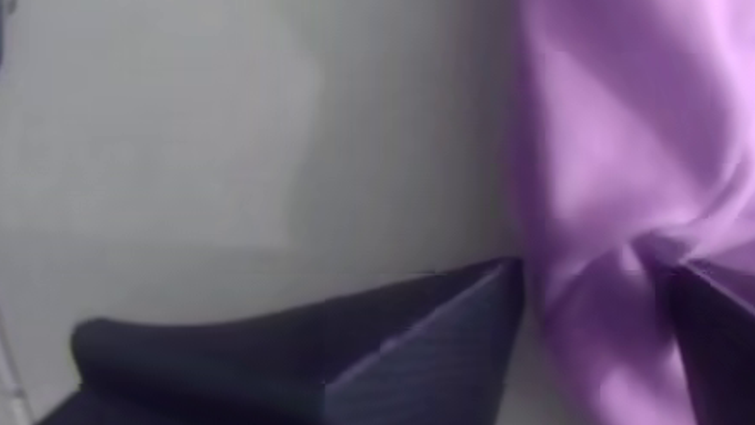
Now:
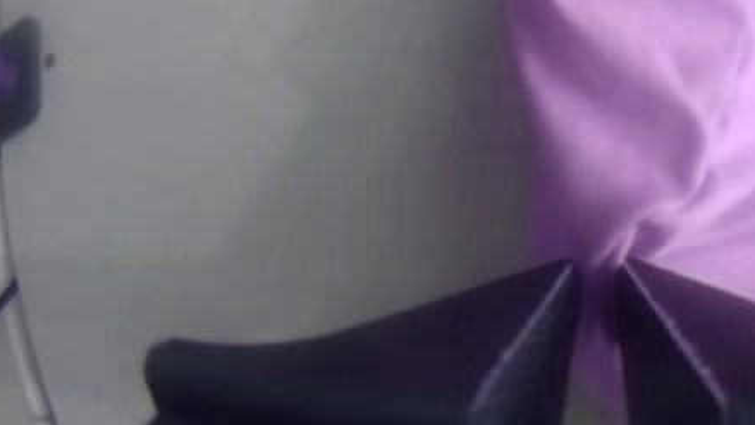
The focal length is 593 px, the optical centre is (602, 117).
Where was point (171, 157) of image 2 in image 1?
[131, 107]
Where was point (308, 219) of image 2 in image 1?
[277, 174]
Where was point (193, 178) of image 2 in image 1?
[154, 129]
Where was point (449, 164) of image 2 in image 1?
[439, 105]
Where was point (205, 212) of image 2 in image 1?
[167, 168]
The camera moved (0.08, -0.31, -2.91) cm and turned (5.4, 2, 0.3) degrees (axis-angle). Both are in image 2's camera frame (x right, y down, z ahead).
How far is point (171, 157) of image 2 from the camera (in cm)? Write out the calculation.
In image 1: (131, 107)
Lens distortion: too large to triangulate
Estimated depth ≈ 15.1 cm
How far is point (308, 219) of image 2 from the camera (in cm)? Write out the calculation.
In image 1: (277, 174)
Lens distortion: too large to triangulate
Estimated depth ≈ 15.0 cm
